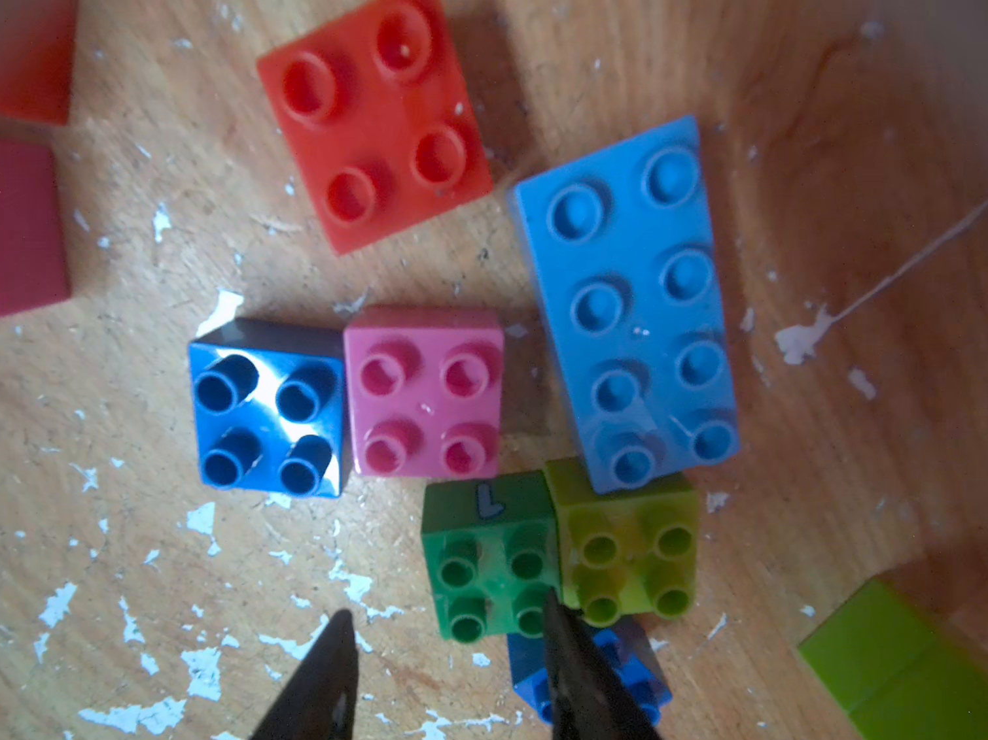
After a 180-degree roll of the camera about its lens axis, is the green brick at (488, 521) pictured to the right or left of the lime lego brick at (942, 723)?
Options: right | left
right
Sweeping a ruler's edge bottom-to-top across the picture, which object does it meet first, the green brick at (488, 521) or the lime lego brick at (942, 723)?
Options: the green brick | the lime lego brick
the lime lego brick
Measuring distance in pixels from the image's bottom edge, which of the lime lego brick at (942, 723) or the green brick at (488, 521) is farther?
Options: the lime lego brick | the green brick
the green brick
